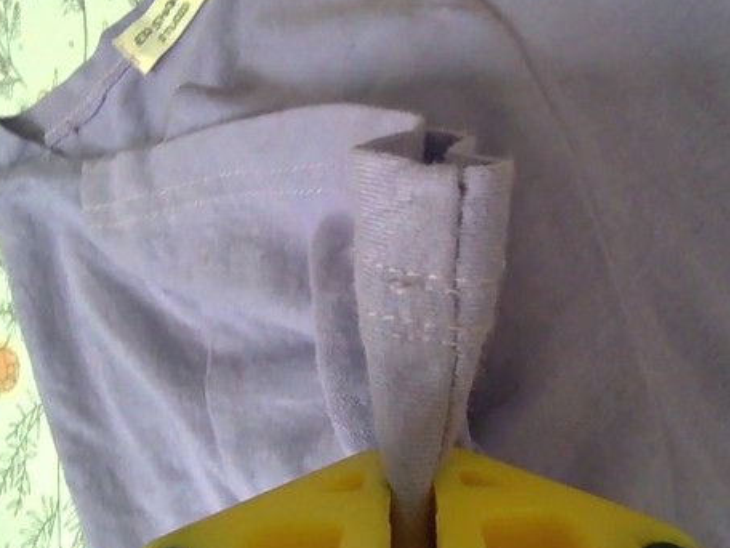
[request] How far do you reckon the spot at (405, 330) is from the neck label seen at (164, 15)? [centimetres] Return JSON.
[reply] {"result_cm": 18.8}
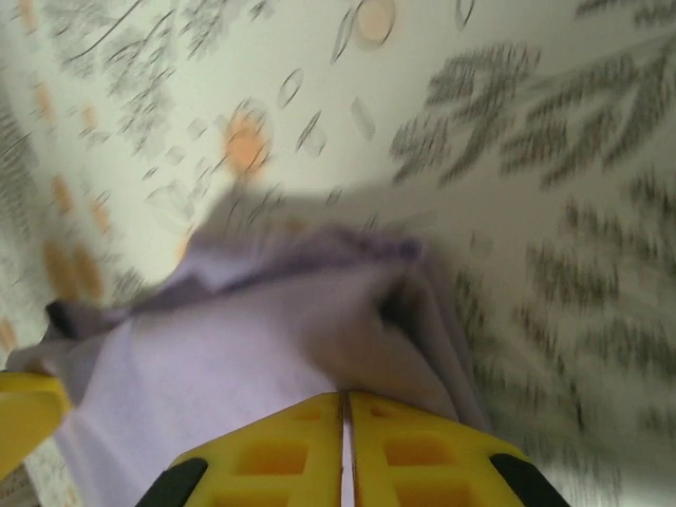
[request] How far do you reckon the spot at (633, 230) is from the spot at (57, 179)? [centimetres] Return JSON.
[reply] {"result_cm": 22.6}
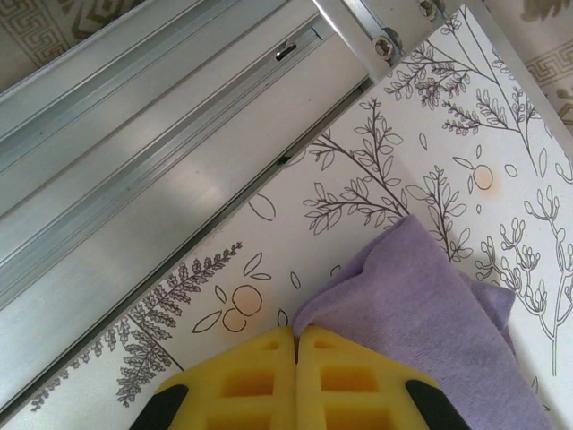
[request] How far do you reckon the lavender t-shirt seen at (421, 305) is from the spot at (492, 230)? [centimetres] Return JSON.
[reply] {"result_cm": 4.7}
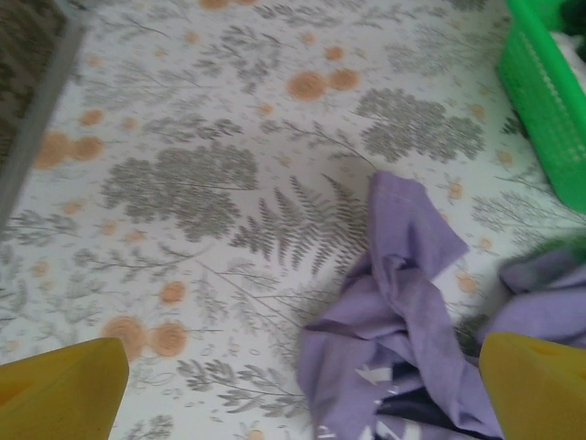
[request] How far do you reckon the crumpled lavender cloth t-shirt seen at (403, 312) is from the spot at (47, 292)? [centimetres] Return JSON.
[reply] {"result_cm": 30.6}
